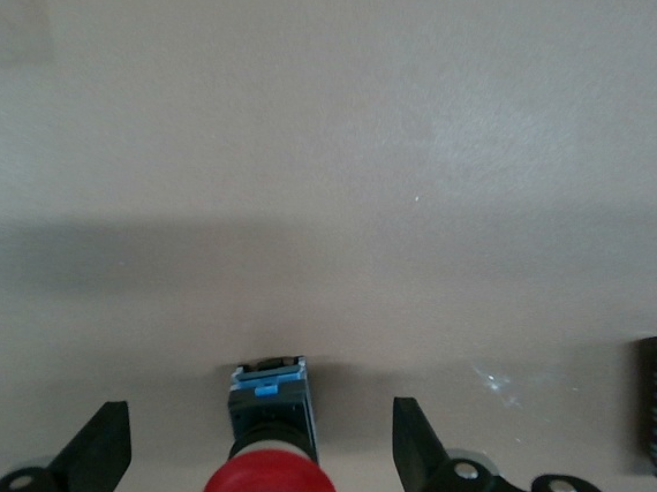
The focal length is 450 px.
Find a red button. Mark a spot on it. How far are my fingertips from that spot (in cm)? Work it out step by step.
Where the fingertips would meet: pixel (263, 410), depth: about 16.4 cm
Red button: pixel (263, 481), depth: about 11.6 cm
Forward = object depth - fingertip depth = 11.6 - 16.4 = -4.8 cm
Right of the fingertips: about 0.3 cm
Down from the fingertips: about 0.0 cm
Straight-line distance = sqrt(forward^2 + right^2 + down^2) = sqrt((-4.8)^2 + 0.3^2 + 0.0^2) = 4.8 cm
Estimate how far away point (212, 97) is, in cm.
17.9
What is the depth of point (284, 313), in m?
0.190
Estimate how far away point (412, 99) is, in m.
0.180
